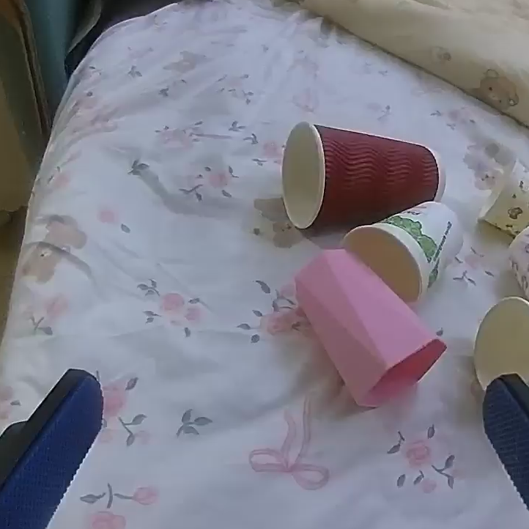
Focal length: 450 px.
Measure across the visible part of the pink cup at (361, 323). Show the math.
Actual size ≈ 5.5 cm
Edges: (329, 354), (393, 293)
Size in pixels = √((393 - 329)² + (354 - 293)²) = 88 px
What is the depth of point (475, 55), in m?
0.53
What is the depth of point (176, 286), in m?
0.33
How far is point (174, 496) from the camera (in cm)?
22.1
